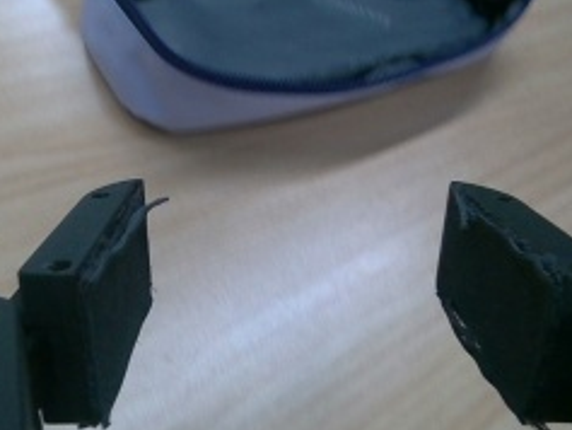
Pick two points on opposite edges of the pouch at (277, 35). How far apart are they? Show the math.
Actual size ~ 18.8 cm
Edge pixels: (83, 35), (503, 35)
Size in pixels = 503 - 83 = 420 px
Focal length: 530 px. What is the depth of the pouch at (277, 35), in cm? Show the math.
Depth = focal length * actual size / size in pixels = 530 * 18.8 / 420 = 23.7 cm
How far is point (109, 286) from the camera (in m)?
0.083
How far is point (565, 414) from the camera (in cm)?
8.0
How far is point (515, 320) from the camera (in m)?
0.083
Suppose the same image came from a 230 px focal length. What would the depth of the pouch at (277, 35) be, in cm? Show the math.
Depth = focal length * actual size / size in pixels = 230 * 18.8 / 420 = 10.3 cm
